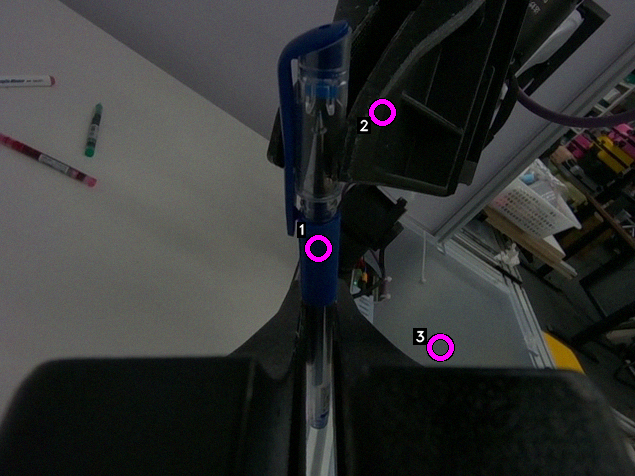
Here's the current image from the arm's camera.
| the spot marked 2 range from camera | 0.087m |
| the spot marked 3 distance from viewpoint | 0.610m |
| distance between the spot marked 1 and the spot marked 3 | 0.577m |
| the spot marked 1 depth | 0.090m |
